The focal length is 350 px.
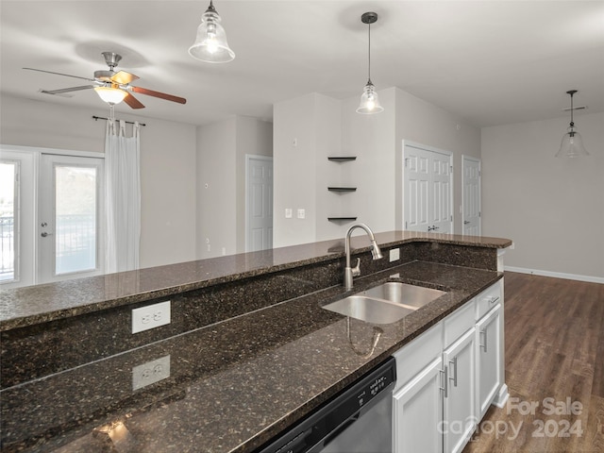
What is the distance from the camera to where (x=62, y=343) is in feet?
3.19

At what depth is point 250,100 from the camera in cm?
468

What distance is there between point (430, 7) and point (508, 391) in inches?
107

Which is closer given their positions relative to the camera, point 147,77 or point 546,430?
point 546,430

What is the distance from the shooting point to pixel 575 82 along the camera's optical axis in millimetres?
4043

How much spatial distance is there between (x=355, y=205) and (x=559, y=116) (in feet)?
12.5

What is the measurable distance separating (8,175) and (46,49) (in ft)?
7.29

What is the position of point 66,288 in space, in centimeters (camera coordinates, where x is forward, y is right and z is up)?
(117, -78, -20)

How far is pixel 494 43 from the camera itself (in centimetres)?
305

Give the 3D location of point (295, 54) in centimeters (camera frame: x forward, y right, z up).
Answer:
(322, -6, 156)

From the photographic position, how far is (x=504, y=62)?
137 inches

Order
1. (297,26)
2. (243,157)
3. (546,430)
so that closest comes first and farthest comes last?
(546,430) < (297,26) < (243,157)

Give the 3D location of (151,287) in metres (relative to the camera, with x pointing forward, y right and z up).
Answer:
(1.17, -0.50, -0.20)

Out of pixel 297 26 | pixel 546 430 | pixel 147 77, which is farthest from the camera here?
pixel 147 77

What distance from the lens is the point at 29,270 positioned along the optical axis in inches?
185

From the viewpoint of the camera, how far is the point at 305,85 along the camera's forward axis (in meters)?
4.05

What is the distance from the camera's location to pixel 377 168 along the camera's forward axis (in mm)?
4336

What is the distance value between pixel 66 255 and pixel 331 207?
3.80 m

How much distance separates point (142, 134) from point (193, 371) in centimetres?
551

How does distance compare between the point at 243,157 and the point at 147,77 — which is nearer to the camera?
the point at 147,77

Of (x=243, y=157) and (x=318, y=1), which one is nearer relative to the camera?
(x=318, y=1)

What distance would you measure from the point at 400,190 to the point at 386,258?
7.24 ft

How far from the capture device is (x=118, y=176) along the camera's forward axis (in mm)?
5316
